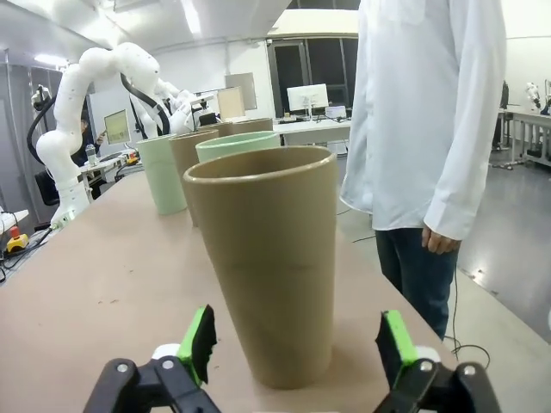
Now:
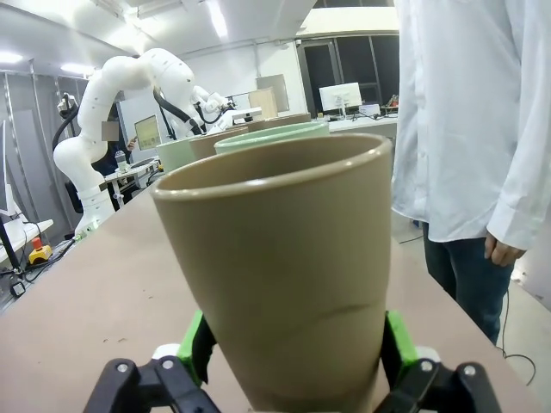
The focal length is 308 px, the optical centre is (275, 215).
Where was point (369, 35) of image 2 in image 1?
[340, 38]
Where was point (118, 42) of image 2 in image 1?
[92, 35]
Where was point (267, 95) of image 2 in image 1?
[235, 93]
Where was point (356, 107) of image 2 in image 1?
[323, 109]
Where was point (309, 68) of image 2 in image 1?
[278, 68]
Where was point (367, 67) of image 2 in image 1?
[336, 69]
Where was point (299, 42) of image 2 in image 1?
[270, 42]
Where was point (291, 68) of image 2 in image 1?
[260, 67]
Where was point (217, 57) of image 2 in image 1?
[188, 53]
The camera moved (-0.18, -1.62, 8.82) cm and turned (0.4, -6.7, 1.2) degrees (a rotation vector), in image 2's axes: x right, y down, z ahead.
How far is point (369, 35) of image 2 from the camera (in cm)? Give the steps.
Same point in image 1: (340, 38)
Lens distortion: too large to triangulate
Depth by eye ≈ 543.8 cm
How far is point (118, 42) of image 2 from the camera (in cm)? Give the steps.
Same point in image 1: (92, 35)
Lens distortion: too large to triangulate
Depth by eye ≈ 369.4 cm
